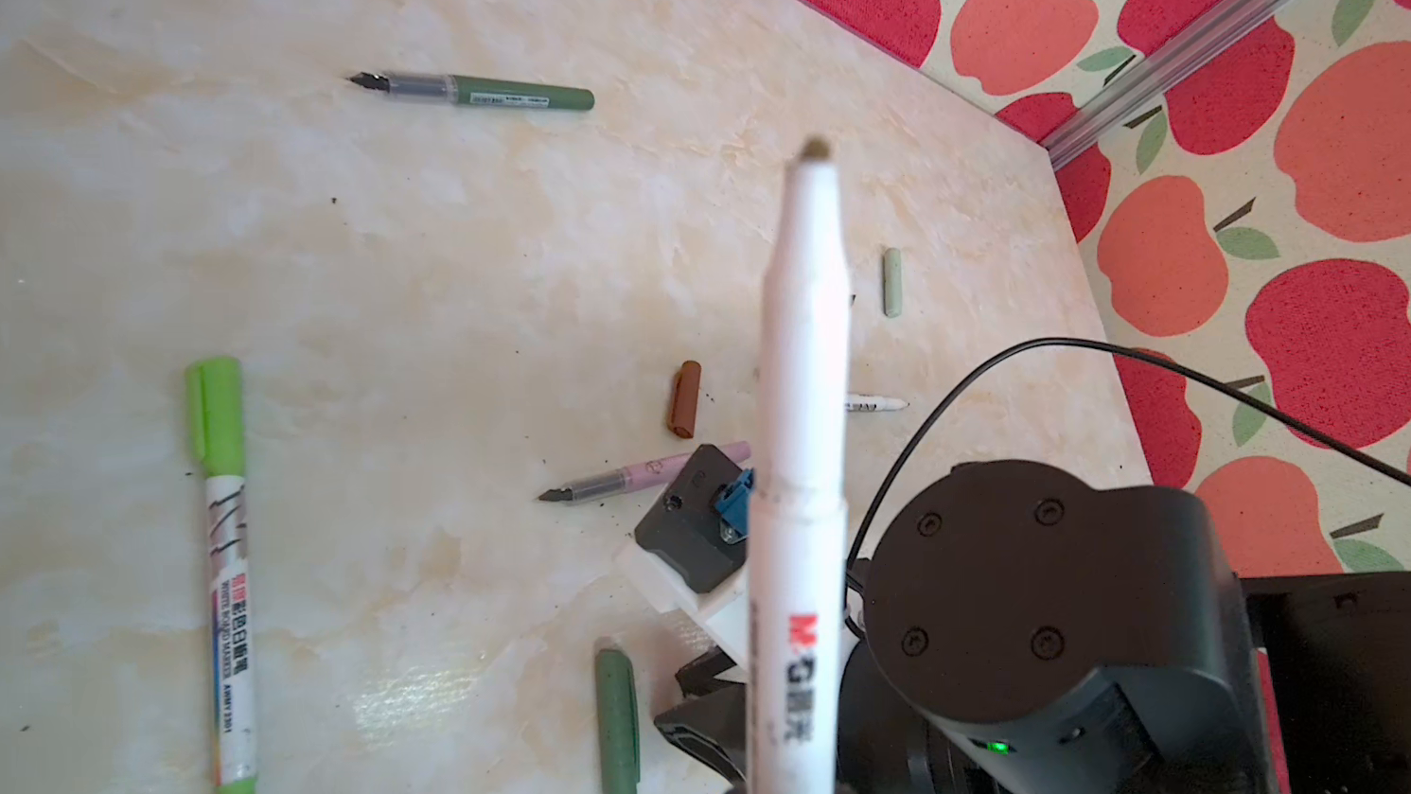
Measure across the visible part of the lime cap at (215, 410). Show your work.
Physical span: about 4.0 cm
Edges: (213, 357), (218, 474)
Span in pixels = sqrt((218 - 213)^2 + (474 - 357)^2) = 117 px
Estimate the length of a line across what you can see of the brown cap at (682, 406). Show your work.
Physical span: about 4.3 cm
Edges: (678, 436), (689, 359)
Span in pixels = sqrt((689 - 678)^2 + (436 - 359)^2) = 78 px
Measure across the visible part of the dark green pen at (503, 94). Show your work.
Physical span: about 12.0 cm
Edges: (348, 79), (594, 104)
Span in pixels = sqrt((594 - 348)^2 + (104 - 79)^2) = 247 px
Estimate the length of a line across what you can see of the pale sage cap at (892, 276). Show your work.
Physical span: about 5.7 cm
Edges: (892, 248), (892, 317)
Span in pixels = 317 - 248 = 69 px
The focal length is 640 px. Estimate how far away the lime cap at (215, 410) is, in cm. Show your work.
Distance = focal length * physical span / span in pixels = 640 * 4.0 / 117 = 21.9 cm
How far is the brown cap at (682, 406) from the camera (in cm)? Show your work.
Distance = focal length * physical span / span in pixels = 640 * 4.3 / 78 = 35.3 cm
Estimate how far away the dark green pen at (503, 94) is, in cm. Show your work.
Distance = focal length * physical span / span in pixels = 640 * 12.0 / 247 = 31.1 cm
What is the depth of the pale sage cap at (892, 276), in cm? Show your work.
Distance = focal length * physical span / span in pixels = 640 * 5.7 / 69 = 52.9 cm
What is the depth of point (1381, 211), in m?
0.632
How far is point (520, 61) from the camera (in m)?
0.355
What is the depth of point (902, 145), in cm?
59.7
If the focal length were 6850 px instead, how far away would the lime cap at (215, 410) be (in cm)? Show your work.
Distance = focal length * physical span / span in pixels = 6850 * 4.0 / 117 = 234.2 cm
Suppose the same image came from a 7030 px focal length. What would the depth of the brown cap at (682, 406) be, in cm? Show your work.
Distance = focal length * physical span / span in pixels = 7030 * 4.3 / 78 = 387.6 cm
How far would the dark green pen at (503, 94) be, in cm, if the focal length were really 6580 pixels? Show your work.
Distance = focal length * physical span / span in pixels = 6580 * 12.0 / 247 = 319.7 cm
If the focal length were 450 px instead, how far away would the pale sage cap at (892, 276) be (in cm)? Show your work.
Distance = focal length * physical span / span in pixels = 450 * 5.7 / 69 = 37.2 cm
